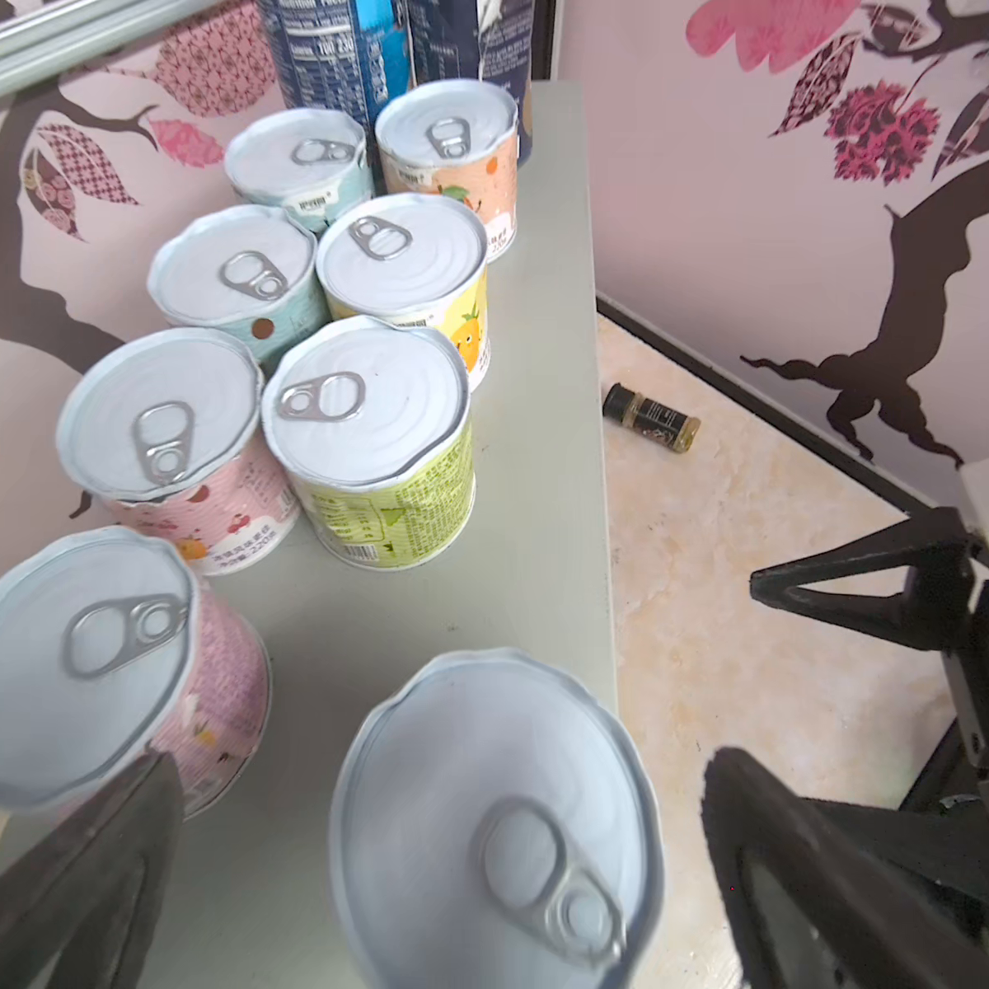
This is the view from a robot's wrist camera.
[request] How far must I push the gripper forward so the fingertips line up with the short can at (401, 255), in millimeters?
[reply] 191 millimetres
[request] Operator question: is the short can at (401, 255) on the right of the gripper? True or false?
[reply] false
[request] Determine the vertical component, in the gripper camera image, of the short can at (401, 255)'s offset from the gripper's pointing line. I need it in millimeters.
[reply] 58 millimetres up
